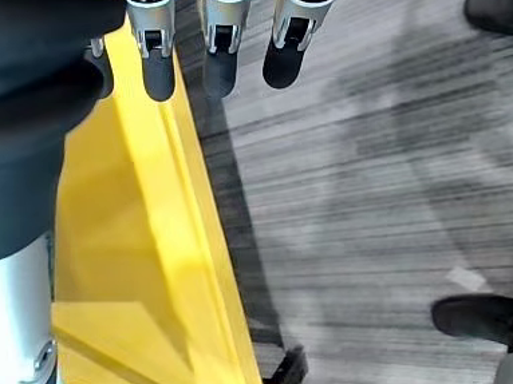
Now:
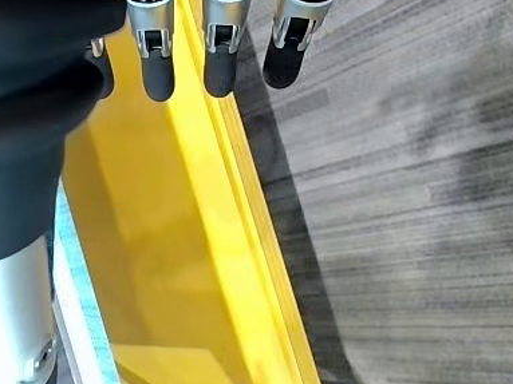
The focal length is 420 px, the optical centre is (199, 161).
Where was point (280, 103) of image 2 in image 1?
hidden
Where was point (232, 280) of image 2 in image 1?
[164, 232]
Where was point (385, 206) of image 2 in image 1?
[314, 160]
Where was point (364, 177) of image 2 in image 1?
[297, 131]
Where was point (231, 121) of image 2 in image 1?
hidden
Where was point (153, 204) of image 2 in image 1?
[82, 155]
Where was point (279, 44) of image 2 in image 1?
on the gripper
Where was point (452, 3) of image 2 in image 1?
out of view
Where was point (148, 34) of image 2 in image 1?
on the gripper
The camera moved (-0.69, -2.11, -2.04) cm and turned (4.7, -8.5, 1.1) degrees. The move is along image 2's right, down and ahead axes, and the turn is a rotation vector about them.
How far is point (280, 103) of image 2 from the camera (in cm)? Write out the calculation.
Same point in image 1: hidden, so can't triangulate
Depth ≈ 68.2 cm
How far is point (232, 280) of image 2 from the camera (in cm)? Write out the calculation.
Same point in image 1: (164, 232)
Lens distortion: small
With the camera's turn undone = (164, 232) rotated by (-4.7, 8.5, -1.1) degrees = (228, 268)
Parallax in y = 268 − 280 = -12 px
Pixels from centre = 268 − 161 = 107 px
Depth = (focal length × move down − pixels from centre × move ahead) ÷ parallax = (420 × (-2.11) − 107 × (-2.04)) ÷ (-12) = (-886.2 − (-218.28)) ÷ (-12) = -667.92 ÷ (-12) = 55.7 cm
